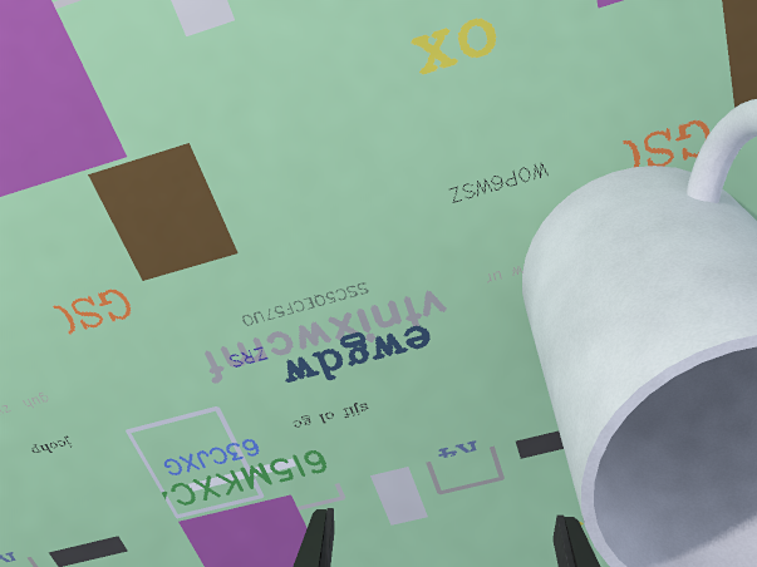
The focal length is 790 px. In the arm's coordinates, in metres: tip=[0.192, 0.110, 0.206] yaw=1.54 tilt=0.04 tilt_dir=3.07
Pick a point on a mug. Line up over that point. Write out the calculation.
Mug: pixel (654, 315)
Going straight down, the gripper lands at: (429, 238)
Offset right in the image ≈ 0.051 m
Offset up in the image ≈ 0.021 m (measured parallel to the ground, though from here the point appears below the landing spot)
Image right, in the arm's axes = (cos(yaw), sin(yaw)) = (cos(1.54), sin(1.54)) = (0.031, 1.000)
Image up, in the arm's axes = (-sin(yaw), cos(yaw)) = (-1.000, 0.031)
Move = offset right · image right + offset up · image up = 0.051 · (0.031, 1.000) + 0.021 · (-1.000, 0.031) = (-0.019, 0.052) m
New position = tip + move = (0.192, 0.110) + (-0.019, 0.052) = (0.173, 0.162) m
Length of the move = √((-0.019)² + 0.052²) = 0.055 m
Already lined up (within 0.02 m)? 0.055 ≥ 0.02, so no
